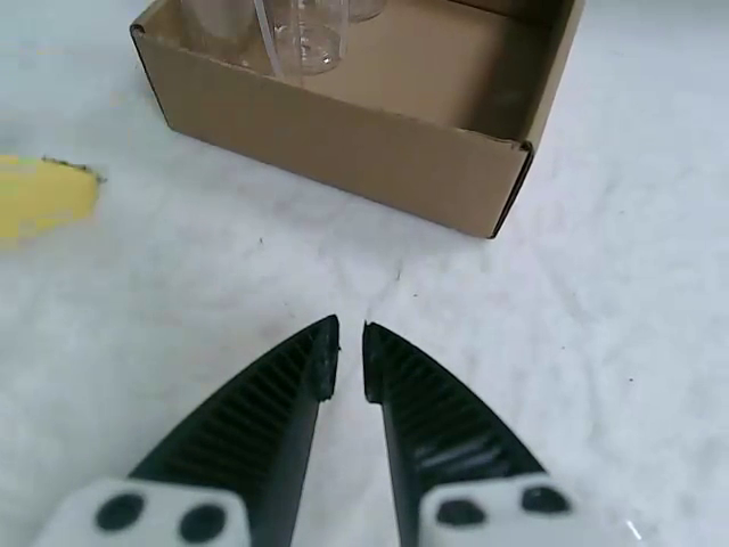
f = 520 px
What's the camera's distance to the surface at x=327, y=33 (m)? Digits only.
0.29
Please verify whether the lens is less than 0.12 meters from the box located at x=343, y=137.
no
What's the depth of the surface at x=537, y=313 in this frame (m)? Digits only.
0.22
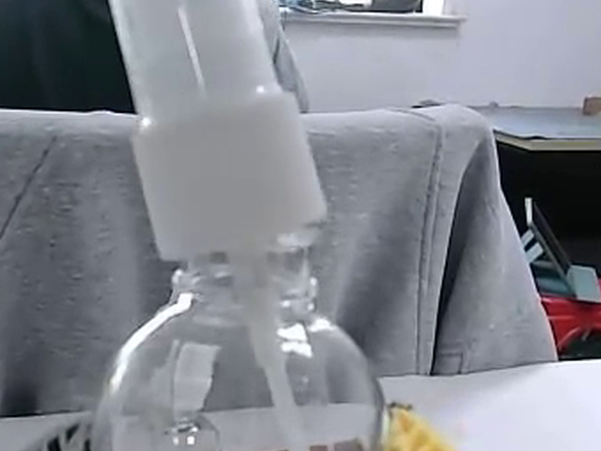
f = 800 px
What's the camera's distance to the surface at x=540, y=326 (m)? Digits only.
0.56
Please verify whether the lens is less than 1 meter from the surface at x=426, y=368.
yes
What's the depth of the surface at x=442, y=326 in this frame (m)? Digits only.
0.54
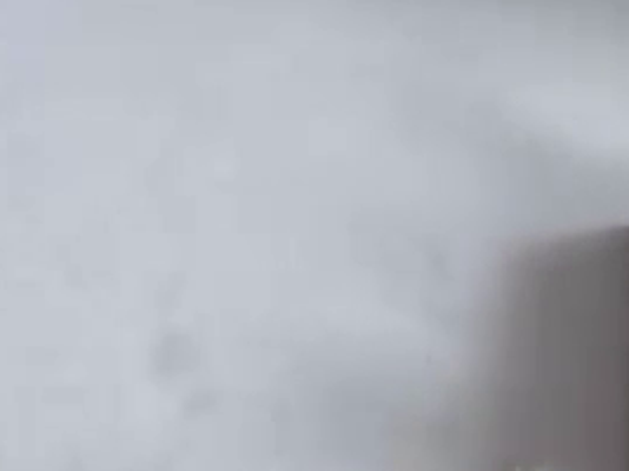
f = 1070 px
What's the camera's distance to the surface at x=300, y=340 (m)? Digits only.
0.27
Please verify whether the lens is less than 0.5 meters from the surface at x=260, y=187.
yes
What's the depth of the surface at x=48, y=297 in this frame (m)? Digits only.
0.27
